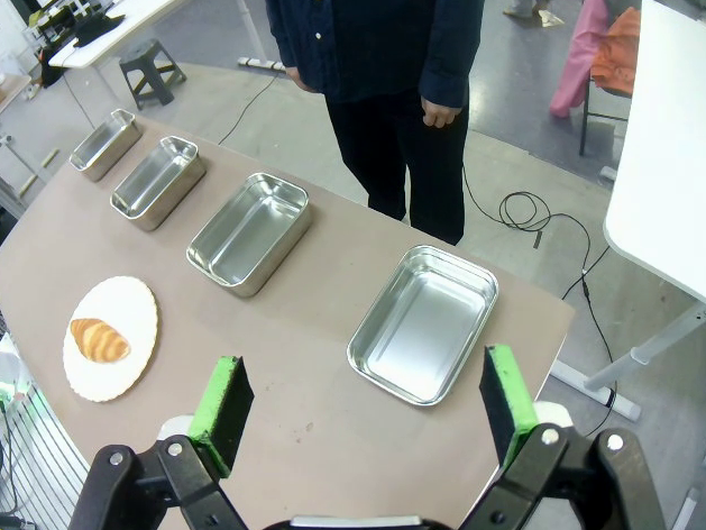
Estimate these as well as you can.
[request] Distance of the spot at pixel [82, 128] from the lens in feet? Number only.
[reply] 8.5
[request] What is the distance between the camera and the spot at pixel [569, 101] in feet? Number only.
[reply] 5.5
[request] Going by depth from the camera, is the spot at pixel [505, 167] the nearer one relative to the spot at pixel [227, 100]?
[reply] Yes
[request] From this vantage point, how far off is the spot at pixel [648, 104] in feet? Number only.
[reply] 2.1
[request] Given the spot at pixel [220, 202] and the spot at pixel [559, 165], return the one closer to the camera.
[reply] spot at pixel [220, 202]
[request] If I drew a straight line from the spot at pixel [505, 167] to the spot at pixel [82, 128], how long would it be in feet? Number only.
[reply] 10.0
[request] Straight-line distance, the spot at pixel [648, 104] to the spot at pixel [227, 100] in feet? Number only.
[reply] 7.7
